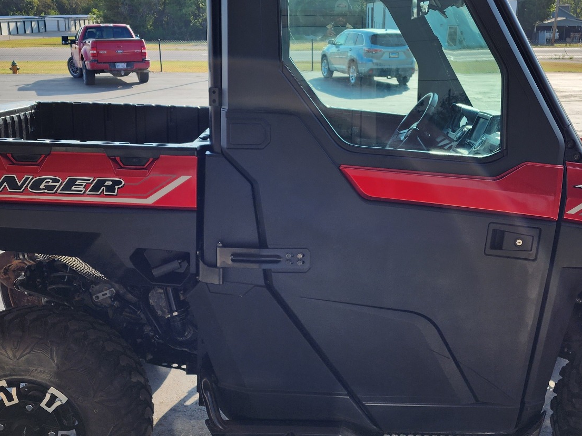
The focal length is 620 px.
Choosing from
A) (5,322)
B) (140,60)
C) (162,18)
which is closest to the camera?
(5,322)

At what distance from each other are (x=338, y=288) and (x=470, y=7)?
44.7 inches

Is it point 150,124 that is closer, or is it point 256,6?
point 256,6

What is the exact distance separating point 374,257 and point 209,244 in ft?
2.04

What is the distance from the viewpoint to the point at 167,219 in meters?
2.39

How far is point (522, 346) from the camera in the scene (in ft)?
7.86

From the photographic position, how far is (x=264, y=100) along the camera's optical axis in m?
2.21

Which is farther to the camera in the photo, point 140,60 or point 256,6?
point 140,60

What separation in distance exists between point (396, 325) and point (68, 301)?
149 centimetres

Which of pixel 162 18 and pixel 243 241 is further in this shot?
pixel 162 18

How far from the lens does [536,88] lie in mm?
2151

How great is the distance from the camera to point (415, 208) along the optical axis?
7.39 feet

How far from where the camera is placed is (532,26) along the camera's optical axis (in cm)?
7100

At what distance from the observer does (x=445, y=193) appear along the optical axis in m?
2.23

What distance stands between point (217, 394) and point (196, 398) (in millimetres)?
1242

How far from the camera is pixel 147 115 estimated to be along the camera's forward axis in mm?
3897

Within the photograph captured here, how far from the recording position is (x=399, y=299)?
235 cm

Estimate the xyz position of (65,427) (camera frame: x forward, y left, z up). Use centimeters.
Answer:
(258, 90, -84)

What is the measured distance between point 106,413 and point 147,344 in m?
0.48

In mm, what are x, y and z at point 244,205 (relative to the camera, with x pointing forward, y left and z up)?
(2311, 172, 47)

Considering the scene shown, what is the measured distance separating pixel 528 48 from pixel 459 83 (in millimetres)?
319

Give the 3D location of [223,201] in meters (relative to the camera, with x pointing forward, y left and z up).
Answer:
(2.32, 0.25, 0.06)

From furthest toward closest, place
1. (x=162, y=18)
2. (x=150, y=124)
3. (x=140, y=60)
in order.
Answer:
1. (x=162, y=18)
2. (x=140, y=60)
3. (x=150, y=124)
